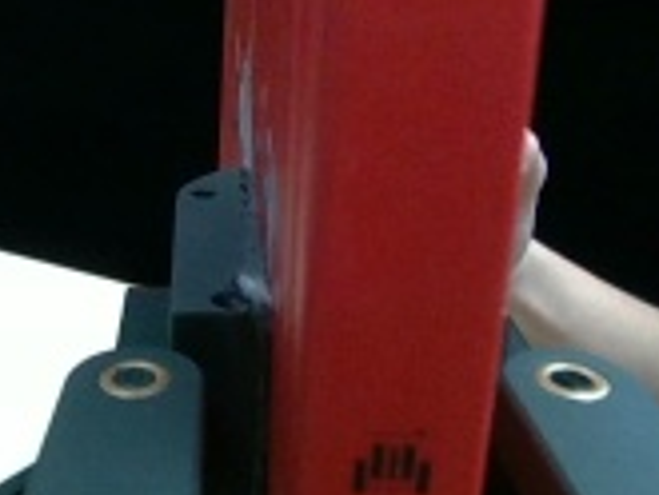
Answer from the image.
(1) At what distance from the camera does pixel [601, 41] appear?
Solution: Roughly 133.3 centimetres
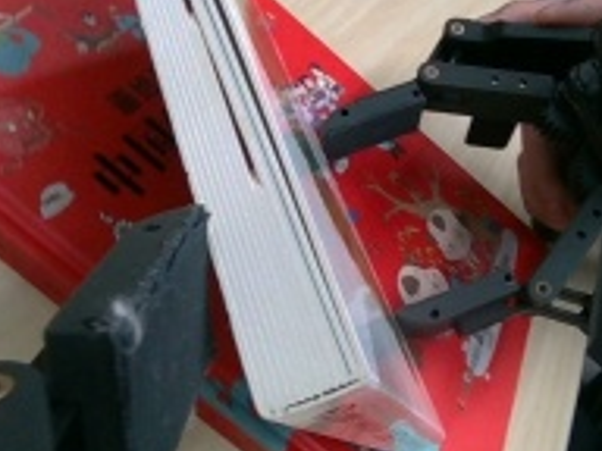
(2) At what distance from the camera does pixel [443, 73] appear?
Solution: Roughly 24.0 centimetres
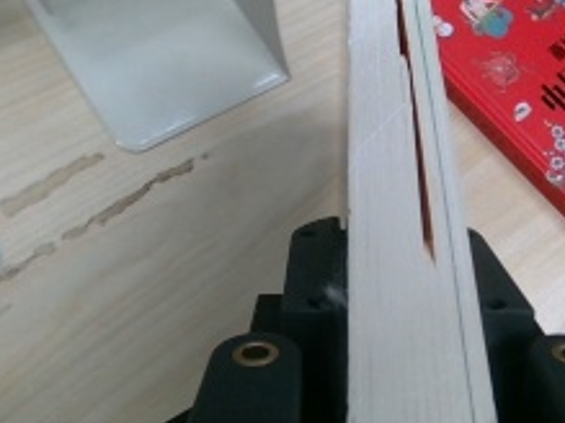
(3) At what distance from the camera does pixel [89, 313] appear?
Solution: Roughly 22.1 centimetres
